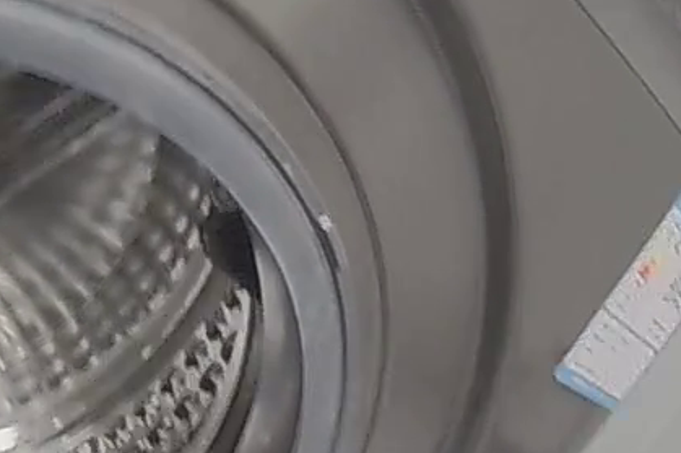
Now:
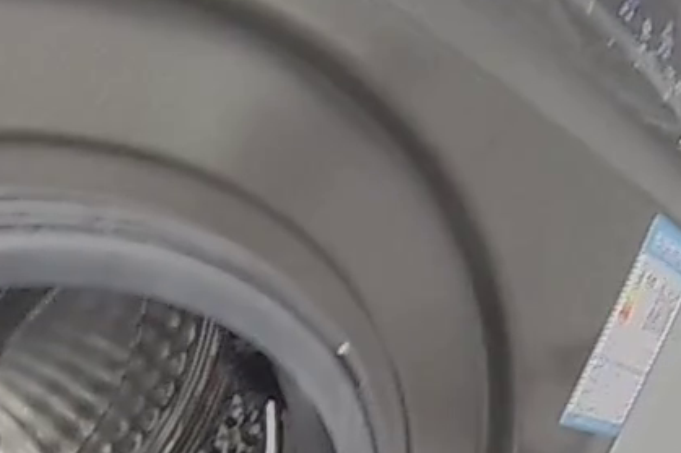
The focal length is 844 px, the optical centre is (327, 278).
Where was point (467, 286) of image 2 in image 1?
[478, 189]
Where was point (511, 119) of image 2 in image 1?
[556, 9]
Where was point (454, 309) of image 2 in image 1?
[459, 211]
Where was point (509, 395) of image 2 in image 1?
[503, 328]
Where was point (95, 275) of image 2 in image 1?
[59, 59]
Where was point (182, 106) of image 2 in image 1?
out of view
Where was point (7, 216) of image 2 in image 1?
out of view
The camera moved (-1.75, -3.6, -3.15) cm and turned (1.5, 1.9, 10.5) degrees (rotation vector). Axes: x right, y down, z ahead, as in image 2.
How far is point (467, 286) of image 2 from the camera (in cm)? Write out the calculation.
In image 1: (478, 189)
Lens distortion: small
Corrected for the turn = (478, 189) rotated by (-1.5, -1.9, -10.5) degrees = (433, 188)
Shift in y = 188 − 286 = -98 px
Pixels from centre = 188 − 278 = -90 px
Depth = (focal length × move down − pixels from centre × move ahead) / shift = (844 × (-3.6) − (-90) × (-3.15)) / (-98) = (-3038.4 − 283.5) / (-98) = -3321.9 / (-98) = 33.9 cm
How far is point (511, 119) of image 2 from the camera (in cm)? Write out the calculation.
In image 1: (556, 9)
Lens distortion: too large to triangulate
Depth by eye ≈ 31.0 cm
